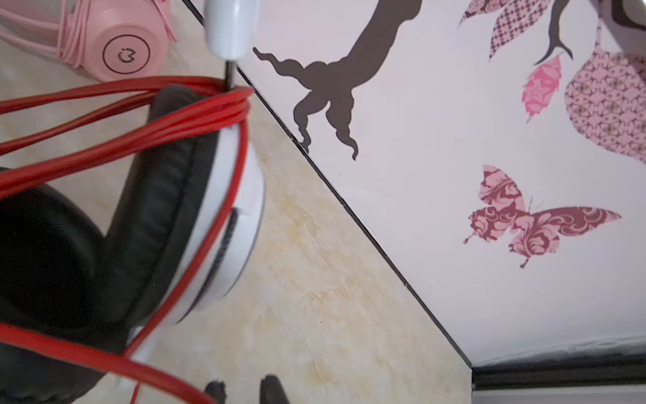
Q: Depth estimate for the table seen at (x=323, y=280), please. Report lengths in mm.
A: around 522 mm
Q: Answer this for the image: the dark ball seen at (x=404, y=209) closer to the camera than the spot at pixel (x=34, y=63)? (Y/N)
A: can't see any dark ball
